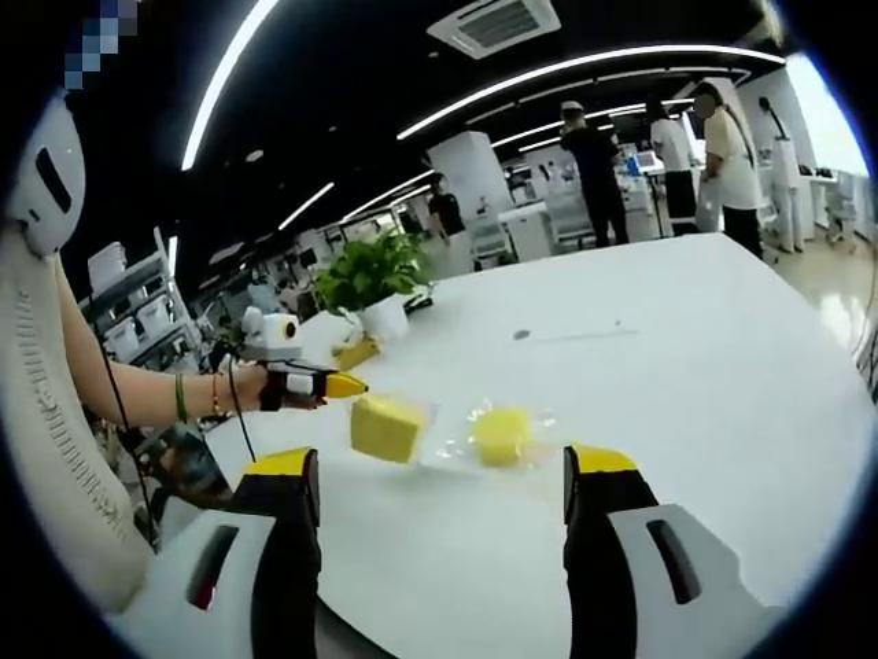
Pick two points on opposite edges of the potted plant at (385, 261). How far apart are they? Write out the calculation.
Real size ≈ 27.7 cm
Edges: (356, 312), (402, 234)
Size in the image = √((402 − 356)² + (312 − 234)²) = 91 px
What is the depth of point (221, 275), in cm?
447.0
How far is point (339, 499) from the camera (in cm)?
35.7
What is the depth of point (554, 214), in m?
2.933
